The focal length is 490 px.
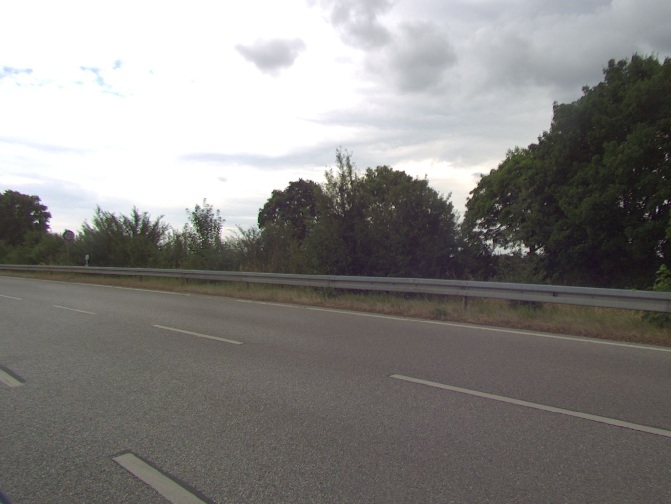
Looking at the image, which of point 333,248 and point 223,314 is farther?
point 333,248

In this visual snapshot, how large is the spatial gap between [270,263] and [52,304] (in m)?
6.79

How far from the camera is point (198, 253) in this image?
857 inches

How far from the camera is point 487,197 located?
3442cm

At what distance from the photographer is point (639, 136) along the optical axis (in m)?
17.8

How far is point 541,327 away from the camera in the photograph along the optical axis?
8.31 metres

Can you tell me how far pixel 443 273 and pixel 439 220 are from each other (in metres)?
1.45

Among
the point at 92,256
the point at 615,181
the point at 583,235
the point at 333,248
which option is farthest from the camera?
the point at 92,256

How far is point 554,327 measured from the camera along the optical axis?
8192 millimetres

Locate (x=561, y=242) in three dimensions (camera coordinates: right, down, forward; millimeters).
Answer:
(9689, -407, 20417)

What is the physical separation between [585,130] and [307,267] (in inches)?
540

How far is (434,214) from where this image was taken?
13.9 metres

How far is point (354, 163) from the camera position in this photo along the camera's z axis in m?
16.0

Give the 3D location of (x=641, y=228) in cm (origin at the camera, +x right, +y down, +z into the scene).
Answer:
(1121, -81, 1722)

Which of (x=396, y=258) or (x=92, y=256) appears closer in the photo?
(x=396, y=258)

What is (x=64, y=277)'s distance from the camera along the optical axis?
2832 centimetres

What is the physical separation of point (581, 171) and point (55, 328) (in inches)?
762

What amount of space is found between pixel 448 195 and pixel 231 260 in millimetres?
10069

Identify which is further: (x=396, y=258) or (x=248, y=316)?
(x=396, y=258)

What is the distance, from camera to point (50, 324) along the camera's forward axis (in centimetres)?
1076

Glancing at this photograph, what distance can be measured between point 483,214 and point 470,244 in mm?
21132

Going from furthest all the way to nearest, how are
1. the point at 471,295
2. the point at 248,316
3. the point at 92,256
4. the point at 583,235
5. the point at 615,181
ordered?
1. the point at 92,256
2. the point at 583,235
3. the point at 615,181
4. the point at 248,316
5. the point at 471,295

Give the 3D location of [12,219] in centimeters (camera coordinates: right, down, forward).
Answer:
(-3623, -363, 5854)
